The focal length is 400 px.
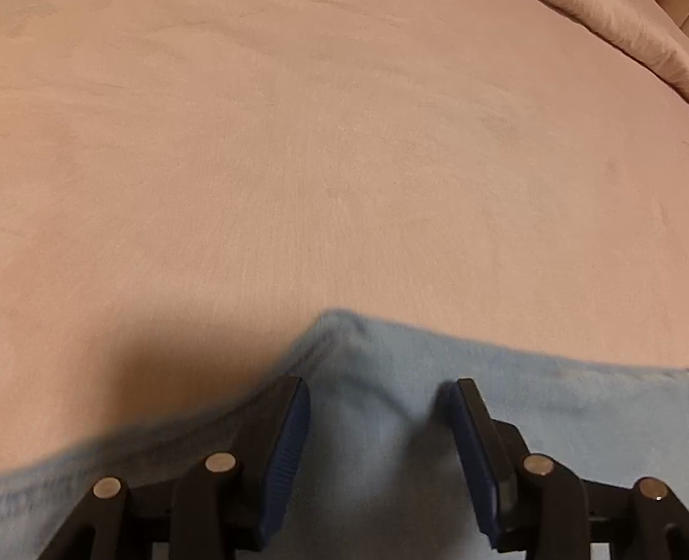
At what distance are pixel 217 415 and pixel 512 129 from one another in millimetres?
233

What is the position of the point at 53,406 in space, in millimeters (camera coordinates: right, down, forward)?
(-104, 42, 106)

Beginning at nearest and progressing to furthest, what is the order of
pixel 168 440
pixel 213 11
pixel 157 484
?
pixel 157 484 → pixel 168 440 → pixel 213 11

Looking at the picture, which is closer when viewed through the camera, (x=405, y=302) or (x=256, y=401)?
(x=256, y=401)

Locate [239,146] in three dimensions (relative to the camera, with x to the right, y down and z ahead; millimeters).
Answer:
(-49, -60, 169)

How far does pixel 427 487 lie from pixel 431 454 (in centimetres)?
1.2

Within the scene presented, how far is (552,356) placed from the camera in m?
0.155

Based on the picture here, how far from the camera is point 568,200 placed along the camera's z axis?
8.35 inches

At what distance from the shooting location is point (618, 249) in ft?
0.678

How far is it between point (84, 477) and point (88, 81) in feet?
0.646

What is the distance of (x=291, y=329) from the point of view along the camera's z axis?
140mm

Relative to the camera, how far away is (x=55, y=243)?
5.12 inches

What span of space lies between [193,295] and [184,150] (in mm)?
71

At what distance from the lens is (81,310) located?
4.84 inches

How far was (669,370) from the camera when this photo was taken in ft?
0.565

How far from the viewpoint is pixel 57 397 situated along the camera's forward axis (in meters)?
0.108

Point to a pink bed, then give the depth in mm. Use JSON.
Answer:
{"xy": [318, 157], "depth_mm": 176}

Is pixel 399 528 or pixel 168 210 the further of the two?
pixel 168 210
